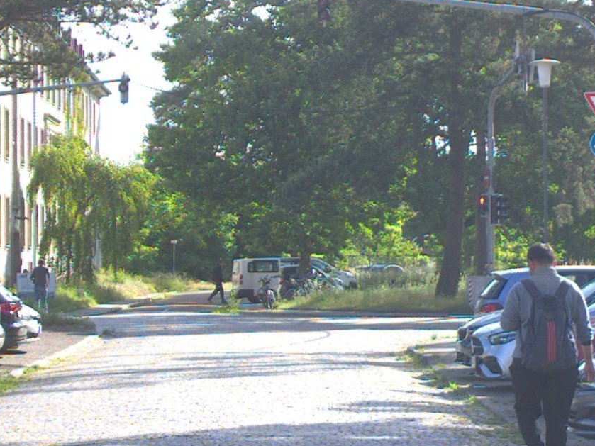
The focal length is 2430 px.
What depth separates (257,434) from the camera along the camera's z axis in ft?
70.9

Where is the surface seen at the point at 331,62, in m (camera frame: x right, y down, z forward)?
(1.07, -5.07, 77.31)

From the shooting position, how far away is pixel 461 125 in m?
76.7

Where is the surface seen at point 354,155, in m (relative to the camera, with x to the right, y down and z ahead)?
(1.81, -2.09, 76.44)

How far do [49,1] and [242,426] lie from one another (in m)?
30.2

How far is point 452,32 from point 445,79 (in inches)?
124

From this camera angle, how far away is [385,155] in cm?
7581

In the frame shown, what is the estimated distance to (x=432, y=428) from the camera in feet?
74.9

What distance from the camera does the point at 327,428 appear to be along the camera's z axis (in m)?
22.2

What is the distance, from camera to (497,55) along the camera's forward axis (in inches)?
3076

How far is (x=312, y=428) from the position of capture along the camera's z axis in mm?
22218

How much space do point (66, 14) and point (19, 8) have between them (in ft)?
3.40

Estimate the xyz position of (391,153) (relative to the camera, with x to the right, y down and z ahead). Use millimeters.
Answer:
(2912, -2144, 75520)

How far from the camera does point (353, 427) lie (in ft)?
74.7

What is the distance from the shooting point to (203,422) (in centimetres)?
2281
